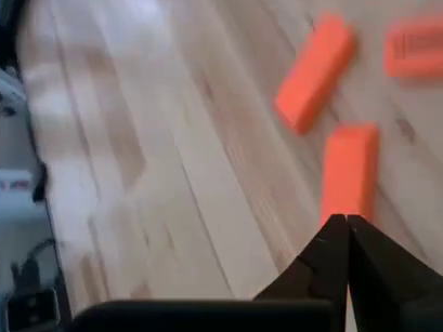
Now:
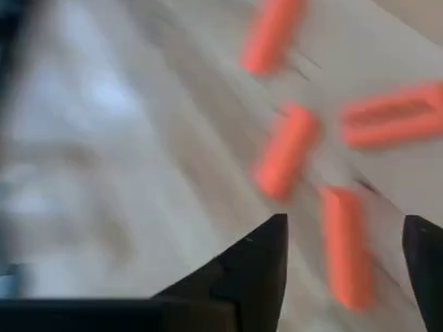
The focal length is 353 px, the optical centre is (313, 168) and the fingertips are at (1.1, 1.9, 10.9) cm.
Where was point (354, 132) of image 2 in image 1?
[400, 59]
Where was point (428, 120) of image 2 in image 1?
out of view
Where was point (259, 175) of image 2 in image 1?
[279, 101]
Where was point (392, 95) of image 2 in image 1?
out of view
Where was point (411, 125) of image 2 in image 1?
out of view
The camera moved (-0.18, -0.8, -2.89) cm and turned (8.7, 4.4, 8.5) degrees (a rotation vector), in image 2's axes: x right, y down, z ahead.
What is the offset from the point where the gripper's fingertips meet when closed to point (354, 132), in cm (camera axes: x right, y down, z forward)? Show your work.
Same point in image 1: (400, 59)
Lens distortion: small
With the camera's turn undone = (400, 59) rotated by (-8.7, -4.4, -8.5) degrees = (357, 107)
Disparity in y = 107 - 132 = -25 px
Pixels from centre = 107 - 168 = -61 px
Depth = (focal length × move down - pixels from centre × move ahead) / disparity = (353 × (-0.8) - (-61) × (-2.89)) / (-25) = (-282.4 - 176.29) / (-25) = -458.69 / (-25) = 18.3 cm
Right of the camera = (x - centre x) × depth / focal length = (354 - 313) × 18.3 / 353 = 2.1 cm
Down from the camera = (y - centre y) × depth / focal length = (132 - 168) × 18.3 / 353 = -1.9 cm
Offset = (right, down, depth) - fingertips = (2.1, -1.9, 18.3) - (1.1, 1.9, 10.9) = (1.0, -3.8, 7.4) cm
Between the fingers? no
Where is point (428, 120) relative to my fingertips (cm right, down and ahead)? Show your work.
Same point in image 1: out of view, so can't triangulate
Estimated depth ≈ 15.7 cm
Right of the camera = (x - centre x) × depth / focal length = (428 - 313) × 15.7 / 353 = 5.1 cm
Down from the camera = (y - centre y) × depth / focal length = (120 - 168) × 15.7 / 353 = -2.1 cm
Offset = (right, down, depth) - fingertips = (5.1, -2.1, 15.7) - (1.1, 1.9, 10.9) = (4.0, -4.0, 4.8) cm
Between the fingers? no
